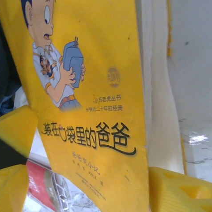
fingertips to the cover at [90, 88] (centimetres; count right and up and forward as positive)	(+0.2, +3.9, +2.7)
